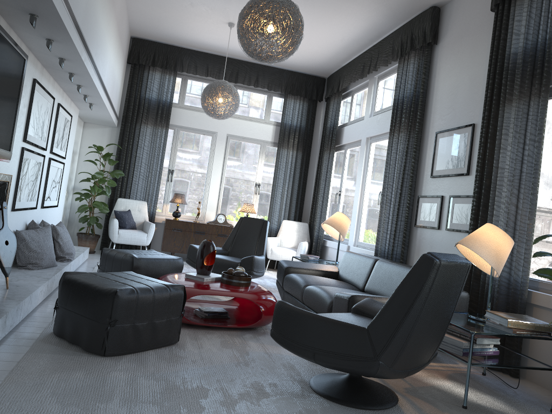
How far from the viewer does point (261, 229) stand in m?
5.54

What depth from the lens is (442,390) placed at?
2804mm

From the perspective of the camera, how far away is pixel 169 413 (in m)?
2.02

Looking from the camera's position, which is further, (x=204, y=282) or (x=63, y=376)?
(x=204, y=282)

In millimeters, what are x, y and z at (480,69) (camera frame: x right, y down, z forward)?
(1834, -1066, 4294)

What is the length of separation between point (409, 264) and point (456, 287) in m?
2.72

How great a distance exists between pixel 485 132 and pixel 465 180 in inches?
20.8

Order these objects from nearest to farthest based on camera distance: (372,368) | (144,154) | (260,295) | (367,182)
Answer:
(372,368) < (260,295) < (367,182) < (144,154)

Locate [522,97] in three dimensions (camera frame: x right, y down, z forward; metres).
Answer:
(1.84, -0.68, 3.57)

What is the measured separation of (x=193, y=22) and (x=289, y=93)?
82.1 inches

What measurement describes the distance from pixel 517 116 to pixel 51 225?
4.52 m

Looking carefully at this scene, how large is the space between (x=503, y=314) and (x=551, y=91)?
1.73m

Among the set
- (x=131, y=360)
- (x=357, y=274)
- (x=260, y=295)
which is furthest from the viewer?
(x=357, y=274)

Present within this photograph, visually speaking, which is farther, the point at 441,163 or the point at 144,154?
the point at 144,154

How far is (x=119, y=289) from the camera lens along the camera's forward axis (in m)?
2.63

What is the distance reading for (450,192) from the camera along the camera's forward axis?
4.45 metres

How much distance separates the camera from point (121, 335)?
104 inches

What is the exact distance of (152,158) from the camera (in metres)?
7.34

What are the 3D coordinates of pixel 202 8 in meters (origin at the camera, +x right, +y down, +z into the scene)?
(-0.91, -2.23, 5.94)

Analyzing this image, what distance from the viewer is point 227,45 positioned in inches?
283

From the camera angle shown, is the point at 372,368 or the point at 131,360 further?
the point at 131,360

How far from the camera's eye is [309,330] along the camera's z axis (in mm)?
2338

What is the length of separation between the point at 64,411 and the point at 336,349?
1.19 metres
